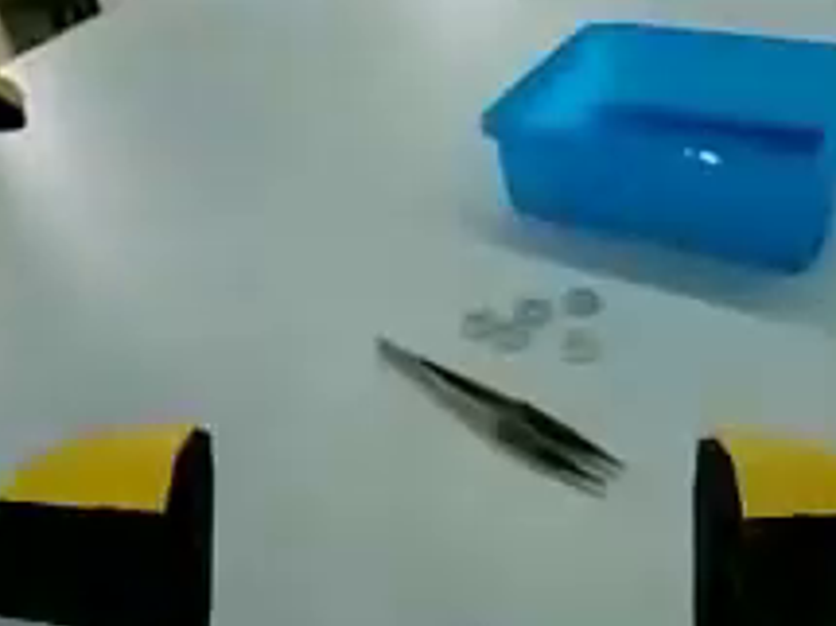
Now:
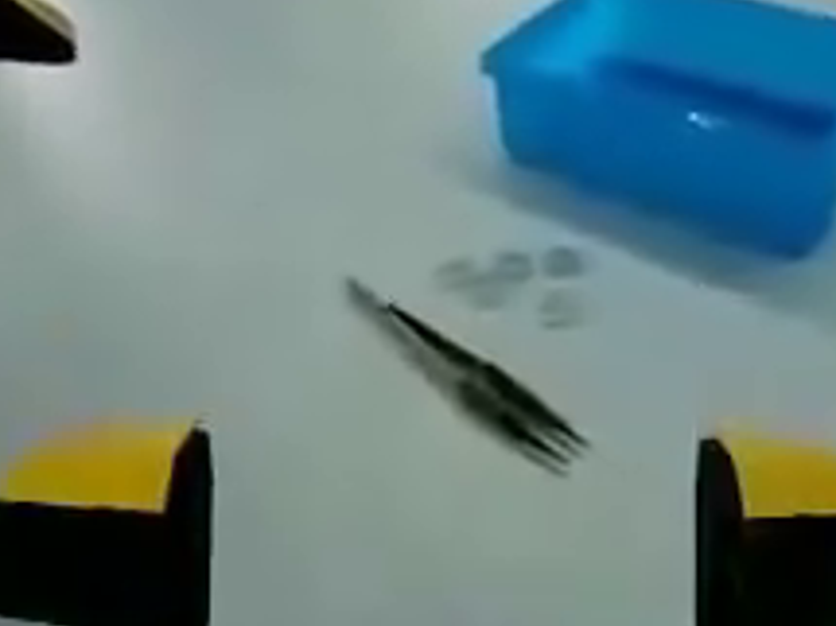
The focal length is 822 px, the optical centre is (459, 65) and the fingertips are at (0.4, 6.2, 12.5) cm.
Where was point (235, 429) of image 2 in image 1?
[244, 450]
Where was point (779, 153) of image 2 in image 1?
[772, 176]
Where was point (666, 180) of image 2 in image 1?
[668, 215]
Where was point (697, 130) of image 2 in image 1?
[693, 164]
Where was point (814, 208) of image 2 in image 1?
[810, 224]
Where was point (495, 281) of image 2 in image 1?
[518, 327]
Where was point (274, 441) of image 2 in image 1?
[300, 488]
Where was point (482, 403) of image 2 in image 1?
[519, 439]
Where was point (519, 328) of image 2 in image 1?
[544, 366]
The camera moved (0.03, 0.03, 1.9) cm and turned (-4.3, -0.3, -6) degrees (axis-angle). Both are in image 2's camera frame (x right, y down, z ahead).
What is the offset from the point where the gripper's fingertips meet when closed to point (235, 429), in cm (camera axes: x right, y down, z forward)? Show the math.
In image 1: (244, 450)
Lens distortion: too large to triangulate
Depth by eye ≈ 25.9 cm
Right of the camera ≈ -7.8 cm
Down from the camera ≈ 12.7 cm
Offset = (right, down, depth) − fingertips = (-7.8, 12.7, 25.9) − (0.4, 6.2, 12.5) = (-8.2, 6.5, 13.4) cm
Between the fingers? no
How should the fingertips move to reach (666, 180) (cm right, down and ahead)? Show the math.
In image 1: (668, 215)
Lens distortion: small
Without the rotation = (668, 215) rotated by (4.3, 0.3, 6) degrees = (657, 173)
Shift in x = 657 − 666 = -9 px, too small to triangulate
Depth by eye ≈ 33.2 cm
Right of the camera ≈ 8.6 cm
Down from the camera ≈ 4.8 cm
Offset = (right, down, depth) − fingertips = (8.6, 4.8, 33.2) − (0.4, 6.2, 12.5) = (8.2, -1.4, 20.7) cm
Between the fingers? no
